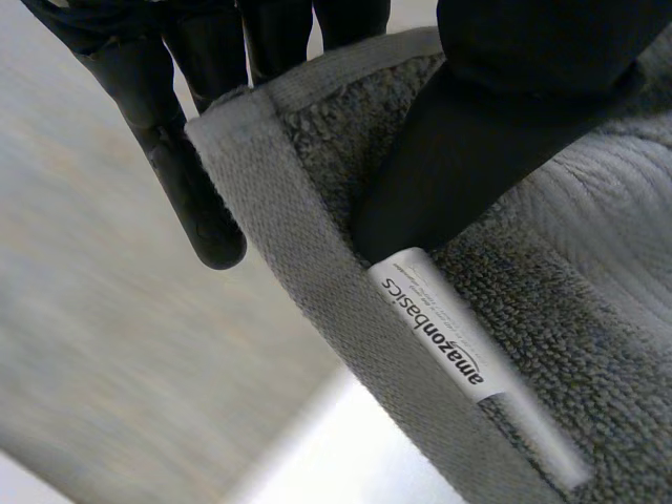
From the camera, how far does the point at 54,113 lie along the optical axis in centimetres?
46.6

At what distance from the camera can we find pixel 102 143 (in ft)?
1.58

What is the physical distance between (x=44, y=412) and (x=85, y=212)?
0.23 meters

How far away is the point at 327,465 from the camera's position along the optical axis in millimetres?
469

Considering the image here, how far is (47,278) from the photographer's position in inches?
18.33

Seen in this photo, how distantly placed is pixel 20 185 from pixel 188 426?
342mm

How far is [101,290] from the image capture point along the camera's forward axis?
0.48 meters

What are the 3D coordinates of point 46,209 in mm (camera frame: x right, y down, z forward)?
(-331, -52, 465)

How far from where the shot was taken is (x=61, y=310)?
469 millimetres

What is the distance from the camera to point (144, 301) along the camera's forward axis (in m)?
0.49

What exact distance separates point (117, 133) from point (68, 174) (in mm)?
72

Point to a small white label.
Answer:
(462, 358)

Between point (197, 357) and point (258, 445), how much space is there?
5.56 inches

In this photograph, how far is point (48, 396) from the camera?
0.47 metres

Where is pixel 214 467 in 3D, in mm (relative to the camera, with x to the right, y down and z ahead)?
(-154, 268, 517)
